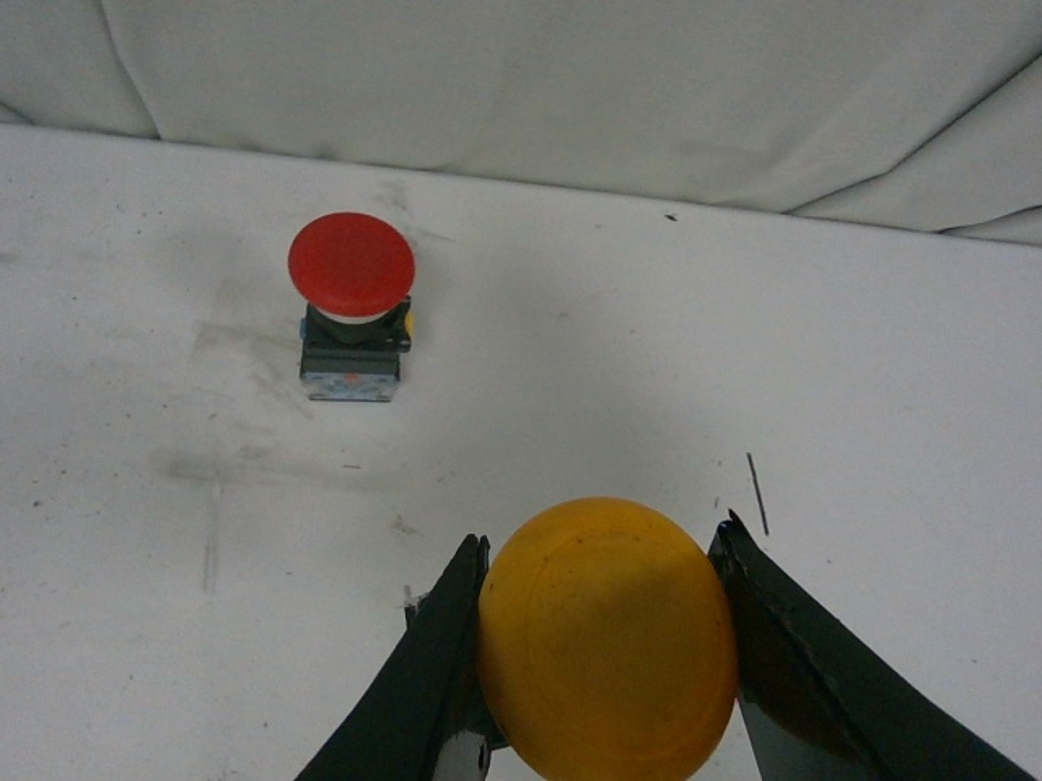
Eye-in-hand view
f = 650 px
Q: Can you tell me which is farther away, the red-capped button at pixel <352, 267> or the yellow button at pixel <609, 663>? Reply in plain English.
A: Ranking the red-capped button at pixel <352, 267> and the yellow button at pixel <609, 663> by depth, the farther comes out as the red-capped button.
